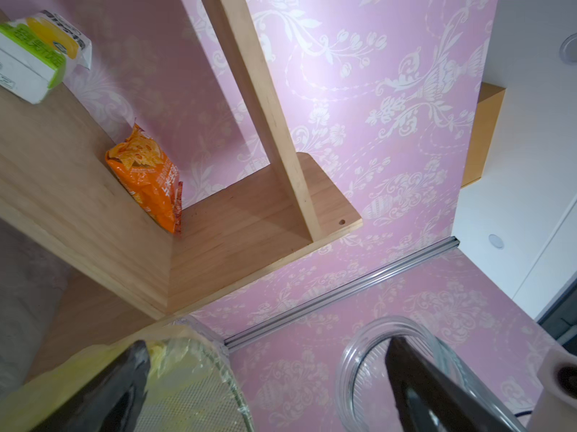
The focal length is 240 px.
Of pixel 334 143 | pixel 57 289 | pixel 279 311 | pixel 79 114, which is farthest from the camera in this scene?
pixel 279 311

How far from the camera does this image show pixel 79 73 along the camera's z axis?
0.337 metres

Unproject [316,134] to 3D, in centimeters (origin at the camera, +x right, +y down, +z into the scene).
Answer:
(5.9, -16.8, 53.6)

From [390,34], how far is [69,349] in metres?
0.700

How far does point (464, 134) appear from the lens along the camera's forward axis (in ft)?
2.231

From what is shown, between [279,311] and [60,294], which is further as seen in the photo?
[279,311]

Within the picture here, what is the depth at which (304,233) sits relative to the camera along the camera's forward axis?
0.310m

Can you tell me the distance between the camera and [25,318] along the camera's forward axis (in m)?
0.322

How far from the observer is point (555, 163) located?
1.664 m

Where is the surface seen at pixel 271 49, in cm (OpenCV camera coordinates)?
(-3.1, -26.6, 40.9)

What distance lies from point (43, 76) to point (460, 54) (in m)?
0.696

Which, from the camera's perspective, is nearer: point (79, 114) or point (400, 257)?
point (79, 114)

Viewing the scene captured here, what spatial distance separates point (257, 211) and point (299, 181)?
14.3cm

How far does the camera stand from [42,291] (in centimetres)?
35.9

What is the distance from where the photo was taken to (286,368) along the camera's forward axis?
0.872 meters

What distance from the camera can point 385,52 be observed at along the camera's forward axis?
18.80 inches

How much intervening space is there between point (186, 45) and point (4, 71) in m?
0.239
